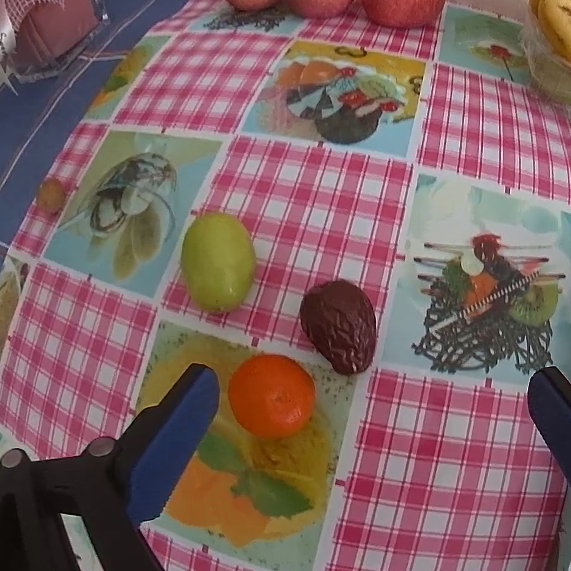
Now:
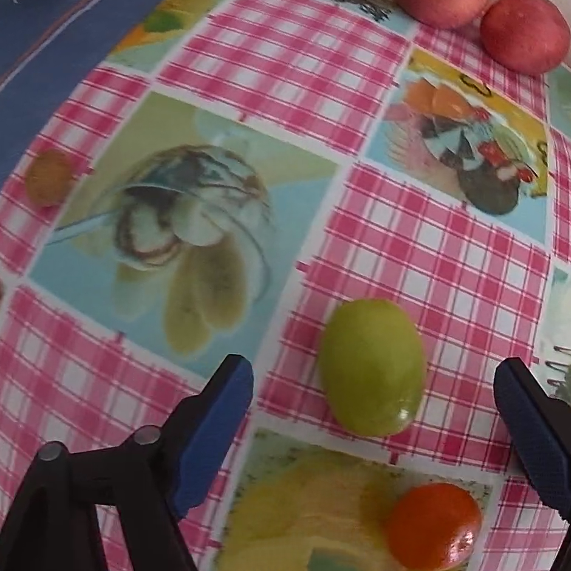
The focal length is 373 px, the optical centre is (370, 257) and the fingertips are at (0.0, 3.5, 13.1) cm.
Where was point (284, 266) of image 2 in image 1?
[183, 214]
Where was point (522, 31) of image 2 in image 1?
out of view
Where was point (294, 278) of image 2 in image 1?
[189, 220]
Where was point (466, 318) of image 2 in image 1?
[321, 228]
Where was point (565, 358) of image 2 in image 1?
[441, 254]
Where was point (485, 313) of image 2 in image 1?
[340, 222]
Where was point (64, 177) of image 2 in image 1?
[62, 195]
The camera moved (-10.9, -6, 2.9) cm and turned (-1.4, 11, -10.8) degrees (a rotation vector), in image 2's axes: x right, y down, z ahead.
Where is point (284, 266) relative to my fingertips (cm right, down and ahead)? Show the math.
Match in image 1: (183, 214)
Lens distortion: too large to triangulate
Estimated depth ~ 15.4 cm
Right of the camera = (x - centre x) * depth / focal length = (284 - 370) * 15.4 / 373 = -3.6 cm
Down from the camera = (y - centre y) * depth / focal length = (266 - 257) * 15.4 / 373 = 0.4 cm
Offset = (right, down, depth) - fingertips = (-3.6, 0.4, 15.4) - (0.0, 3.5, 13.1) = (-3.6, -3.1, 2.3) cm
Is that point where the fingertips would close? no
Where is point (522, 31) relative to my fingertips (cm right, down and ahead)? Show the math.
Match in image 1: out of view, so can't triangulate
Estimated depth ~ 22.8 cm
Right of the camera ~ 11.6 cm
Down from the camera ~ -17.1 cm
Offset = (right, down, depth) - fingertips = (11.6, -17.1, 22.8) - (0.0, 3.5, 13.1) = (11.6, -20.6, 9.7) cm
Is that point where the fingertips would close? no
